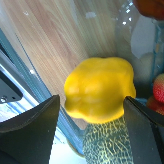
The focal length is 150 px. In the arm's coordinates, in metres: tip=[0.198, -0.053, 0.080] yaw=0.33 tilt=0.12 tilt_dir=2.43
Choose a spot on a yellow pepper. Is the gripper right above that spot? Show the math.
Yellow pepper: at (99, 88)
Going straight down, the gripper lands at: (90, 98)
Error right in the image ≈ 0.009 m
Error up in the image ≈ 0.019 m
Image right, in the arm's axes = (cos(yaw), sin(yaw)) = (cos(0.33), sin(0.33)) = (0.946, 0.324)
Image up, in the arm's axes = (-sin(yaw), cos(yaw)) = (-0.324, 0.946)
Move = error right · image right + error up · image up = 0.009 · (0.946, 0.324) + 0.019 · (-0.324, 0.946) = (0.002, 0.021) m
Target = tip + move = (0.198, -0.053) + (0.002, 0.021) = (0.200, -0.032) m
Distance to move = √(0.002² + 0.021²) = 0.021 m
Lined up (within 0.02 m)? 0.021 ≥ 0.02, so no
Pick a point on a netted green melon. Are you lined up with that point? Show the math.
Netted green melon: at (108, 143)
Going straight down, the gripper lands at: (90, 98)
Error right in the image ≈ 0.021 m
Error up in the image ≈ -0.053 m
Image right, in the arm's axes = (cos(yaw), sin(yaw)) = (cos(0.33), sin(0.33)) = (0.946, 0.324)
Image up, in the arm's axes = (-sin(yaw), cos(yaw)) = (-0.324, 0.946)
Move = error right · image right + error up · image up = 0.021 · (0.946, 0.324) + (-0.053) · (-0.324, 0.946) = (0.037, -0.043) m
Target = tip + move = (0.198, -0.053) + (0.037, -0.043) = (0.235, -0.096) m
Distance to move = √(0.037² + (-0.043)²) = 0.057 m
Lined up (within 0.02 m)? 0.057 ≥ 0.02, so no
